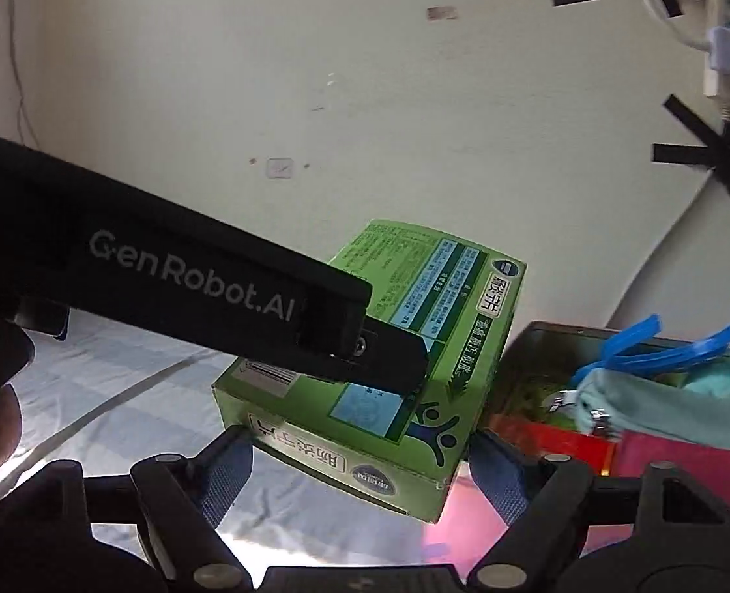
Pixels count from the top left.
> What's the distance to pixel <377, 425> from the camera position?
Depth: 12.3 cm.
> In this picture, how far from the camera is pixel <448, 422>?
The depth is 12.4 cm.
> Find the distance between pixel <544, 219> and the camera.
About 45.6 cm.
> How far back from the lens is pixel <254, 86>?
54.5 cm.
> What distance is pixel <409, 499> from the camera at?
I'd say 12.3 cm.
